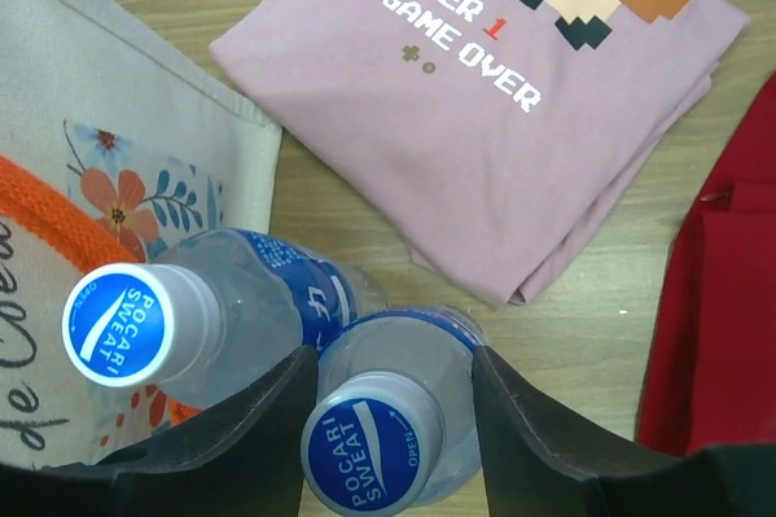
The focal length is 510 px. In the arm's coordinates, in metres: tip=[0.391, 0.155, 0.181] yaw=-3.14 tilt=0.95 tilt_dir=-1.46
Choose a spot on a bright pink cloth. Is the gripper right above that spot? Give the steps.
Bright pink cloth: at (495, 134)
Spot straight below the gripper: (393, 358)
Gap right in the image ≈ 0.034 m
Gap up in the image ≈ 0.118 m
Image right, in the arm's axes = (cos(yaw), sin(yaw)) = (cos(-3.14), sin(-3.14)) = (-1.000, -0.002)
Image up, in the arm's axes = (-sin(yaw), cos(yaw)) = (0.002, -1.000)
Move = gap right · image right + gap up · image up = 0.034 · (-1.000, -0.002) + 0.118 · (0.002, -1.000) = (-0.034, -0.118) m
Target = tip + move = (0.391, 0.155) + (-0.034, -0.118) = (0.357, 0.037) m
Distance to move = √((-0.034)² + (-0.118)²) = 0.123 m
Lined up (within 0.02 m)? 0.123 ≥ 0.02, so no
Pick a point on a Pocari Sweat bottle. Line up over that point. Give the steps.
Pocari Sweat bottle: at (389, 438)
Spot straight below the gripper: (393, 358)
Gap right in the image ≈ 0.007 m
Gap up in the image ≈ -0.014 m
Image right, in the arm's axes = (cos(yaw), sin(yaw)) = (cos(-3.14), sin(-3.14)) = (-1.000, -0.002)
Image up, in the arm's axes = (-sin(yaw), cos(yaw)) = (0.002, -1.000)
Move = gap right · image right + gap up · image up = 0.007 · (-1.000, -0.002) + (-0.014) · (0.002, -1.000) = (-0.007, 0.014) m
Target = tip + move = (0.391, 0.155) + (-0.007, 0.014) = (0.384, 0.169) m
Distance to move = √((-0.007)² + 0.014²) = 0.016 m
Lined up before moving (within 0.02 m)? 0.016 < 0.02, so yes
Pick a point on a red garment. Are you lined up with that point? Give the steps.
Red garment: at (737, 356)
Spot straight below the gripper: (393, 358)
Gap right in the image ≈ 0.157 m
Gap up in the image ≈ -0.008 m
Image right, in the arm's axes = (cos(yaw), sin(yaw)) = (cos(-3.14), sin(-3.14)) = (-1.000, -0.002)
Image up, in the arm's axes = (-sin(yaw), cos(yaw)) = (0.002, -1.000)
Move = gap right · image right + gap up · image up = 0.157 · (-1.000, -0.002) + (-0.008) · (0.002, -1.000) = (-0.157, 0.008) m
Target = tip + move = (0.391, 0.155) + (-0.157, 0.008) = (0.234, 0.163) m
Distance to move = √((-0.157)² + 0.008²) = 0.157 m
Lined up (within 0.02 m)? 0.157 ≥ 0.02, so no
